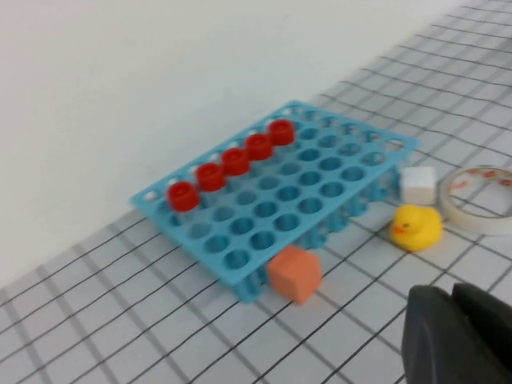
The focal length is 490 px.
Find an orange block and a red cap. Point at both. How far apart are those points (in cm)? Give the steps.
Orange block: pixel (294, 270), depth ≈ 43.1 cm
Red cap: pixel (182, 194), depth ≈ 44.4 cm
Offset across the image ≈ 12.2 cm
Depth offset = 44.4 - 43.1 = 1.3 cm
Straight-line distance = √(offset across the image² + depth offset²) = √(12.2² + 1.3²) = 12.3 cm
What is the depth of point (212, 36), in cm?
59.9
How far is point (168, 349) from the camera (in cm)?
43.4
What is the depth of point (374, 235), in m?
0.497
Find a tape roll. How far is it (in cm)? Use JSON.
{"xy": [481, 224], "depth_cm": 46.3}
